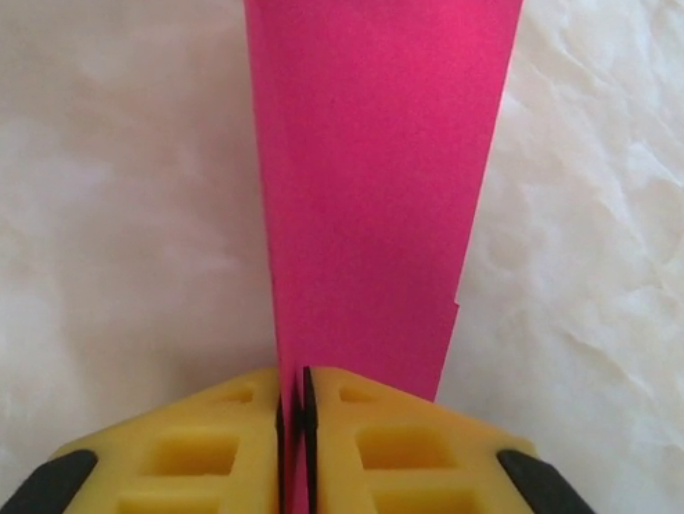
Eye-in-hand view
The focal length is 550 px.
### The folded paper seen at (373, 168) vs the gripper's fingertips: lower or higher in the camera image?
In the camera image, the folded paper seen at (373, 168) appears higher than the gripper's fingertips.

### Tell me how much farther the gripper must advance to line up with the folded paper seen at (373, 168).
It's 44 millimeters.

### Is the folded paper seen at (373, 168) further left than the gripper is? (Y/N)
N

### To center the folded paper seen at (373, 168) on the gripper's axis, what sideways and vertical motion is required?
Shift 17 millimeters right and 23 millimeters up.

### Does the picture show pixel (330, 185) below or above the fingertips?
Pixel (330, 185) appears above the fingertips in the picture.

